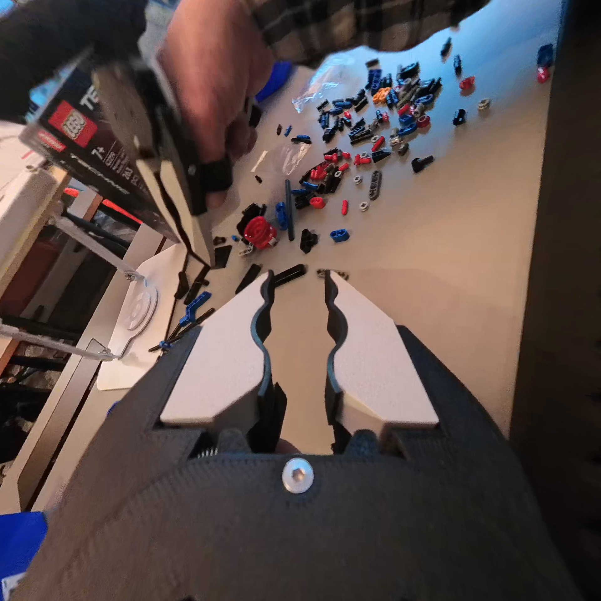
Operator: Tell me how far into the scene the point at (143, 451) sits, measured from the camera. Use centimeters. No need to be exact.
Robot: 6 centimeters
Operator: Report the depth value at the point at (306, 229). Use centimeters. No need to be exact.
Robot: 25 centimeters
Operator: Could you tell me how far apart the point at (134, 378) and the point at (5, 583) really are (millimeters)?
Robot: 199 millimeters
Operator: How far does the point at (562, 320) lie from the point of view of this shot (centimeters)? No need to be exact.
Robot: 11 centimeters
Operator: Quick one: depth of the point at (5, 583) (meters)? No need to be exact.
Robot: 0.24 meters
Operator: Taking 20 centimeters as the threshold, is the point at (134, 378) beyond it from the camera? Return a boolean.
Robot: True
